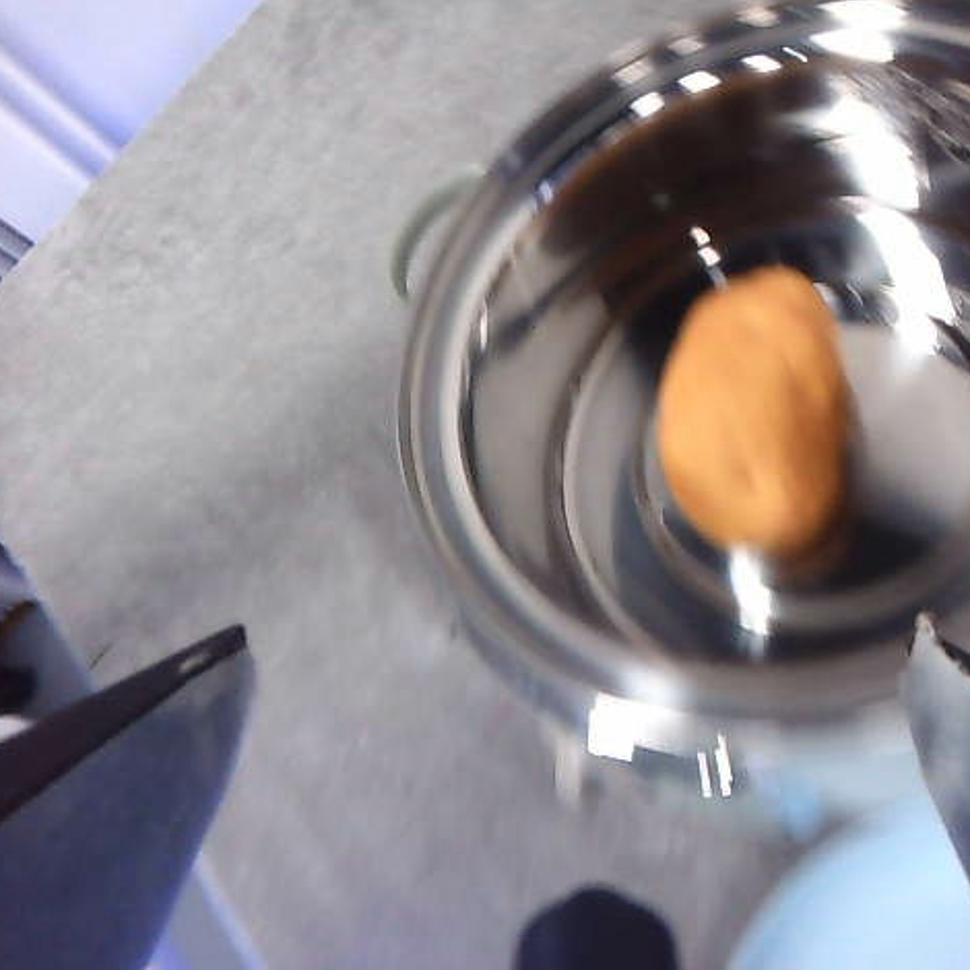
The estimated depth of the plate near (876, 909) from the camera is 305 millimeters.
The true length of the orange-brown potato near (752, 413), not its pixel size, is 92 millimeters.
Seen from the camera, the steamer near (463, 496) lies at a depth of 293 millimeters.
The distance from the steamer near (463, 496) to the plate near (876, 909) is 190 millimeters.
The physical width of the orange-brown potato near (752, 413) comes out to 59 millimeters.
